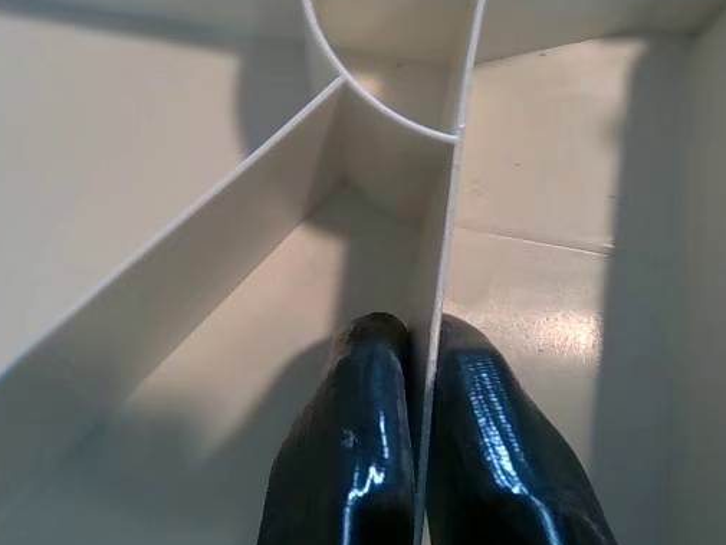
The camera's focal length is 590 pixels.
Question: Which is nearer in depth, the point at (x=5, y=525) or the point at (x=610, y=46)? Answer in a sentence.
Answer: Between the point at (x=5, y=525) and the point at (x=610, y=46), the one closer to the camera is the point at (x=5, y=525).

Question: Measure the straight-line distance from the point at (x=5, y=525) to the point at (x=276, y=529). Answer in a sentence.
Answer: Measured in 3D, the distance from the point at (x=5, y=525) to the point at (x=276, y=529) is 7.6cm.

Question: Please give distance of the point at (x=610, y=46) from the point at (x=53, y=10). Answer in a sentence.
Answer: A string stretched from the point at (x=610, y=46) to the point at (x=53, y=10) would measure 13.3cm.

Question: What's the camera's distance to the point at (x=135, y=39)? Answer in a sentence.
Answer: In camera coordinates, the point at (x=135, y=39) has a depth of 13.5cm.

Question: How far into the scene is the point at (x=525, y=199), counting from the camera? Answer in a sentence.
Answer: The point at (x=525, y=199) is at a depth of 11.9cm.

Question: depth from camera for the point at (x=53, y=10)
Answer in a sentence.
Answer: The point at (x=53, y=10) appears at a camera distance of 14.2cm.

